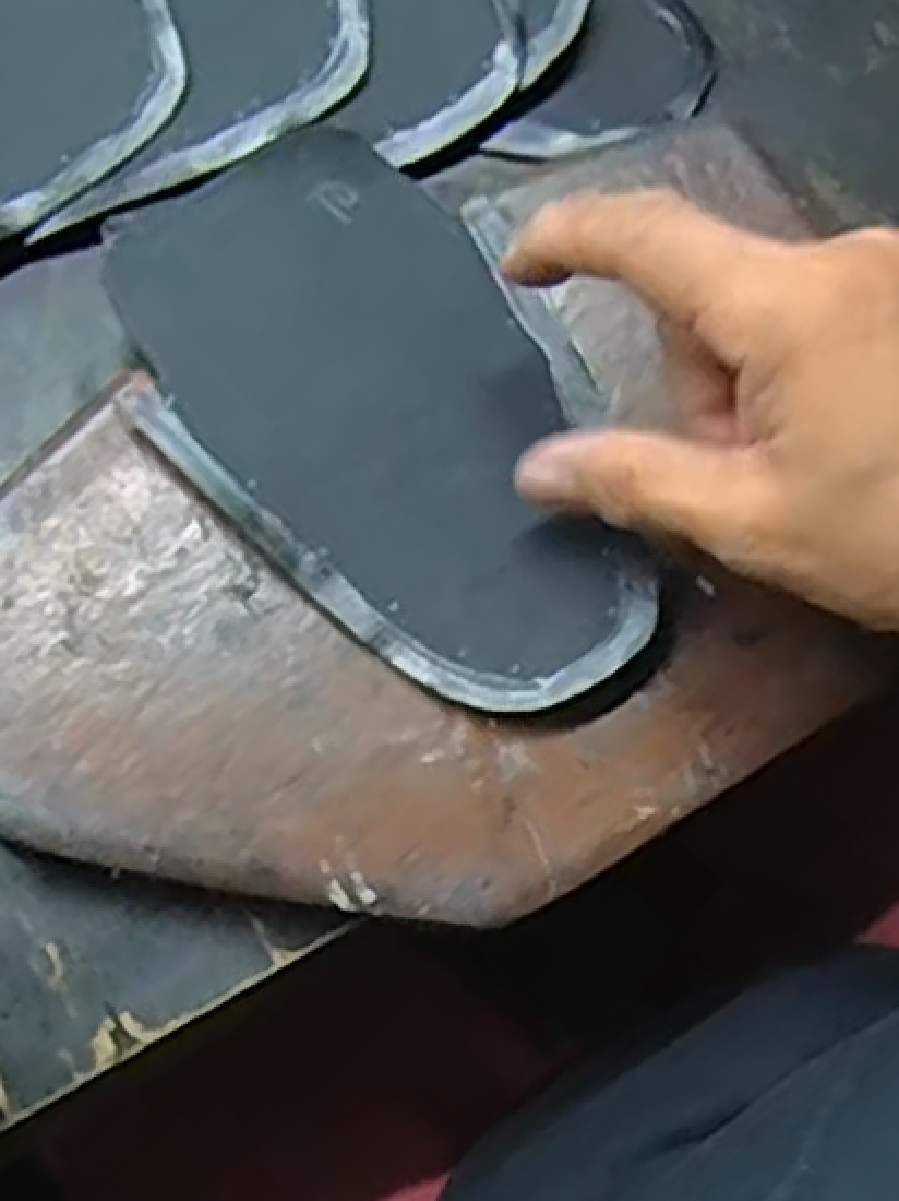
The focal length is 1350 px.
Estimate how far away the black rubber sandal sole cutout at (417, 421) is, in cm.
35.2
